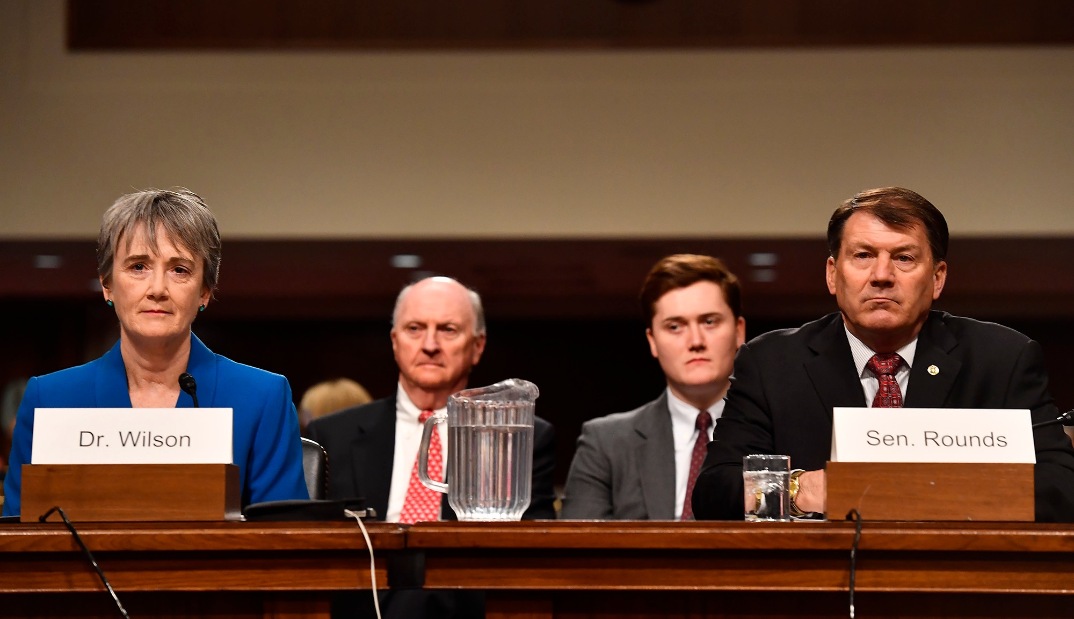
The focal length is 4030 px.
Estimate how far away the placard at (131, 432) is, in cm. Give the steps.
Opposite edges: (32, 435), (233, 435)
Real size: about 26.3 cm
Size in pixels = 233 - 32 = 201 px
Depth = focal length * real size / size in pixels = 4030 * 26.3 / 201 = 527.3 cm
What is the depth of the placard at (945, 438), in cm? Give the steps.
Opposite edges: (832, 434), (1033, 437)
Real size: about 26.5 cm
Size in pixels = sqrt((1033 - 832)^2 + (437 - 434)^2) = 201 px
Depth = focal length * real size / size in pixels = 4030 * 26.5 / 201 = 531.3 cm
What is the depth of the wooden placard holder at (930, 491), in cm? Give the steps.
Opposite edges: (826, 491), (1033, 491)
Real size: about 27.1 cm
Size in pixels = 1033 - 826 = 207 px
Depth = focal length * real size / size in pixels = 4030 * 27.1 / 207 = 527.6 cm
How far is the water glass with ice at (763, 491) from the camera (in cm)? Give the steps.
Opposite edges: (766, 454), (766, 520)
Real size: about 9.0 cm
Size in pixels = 520 - 454 = 66 px
Depth = focal length * real size / size in pixels = 4030 * 9.0 / 66 = 549.5 cm
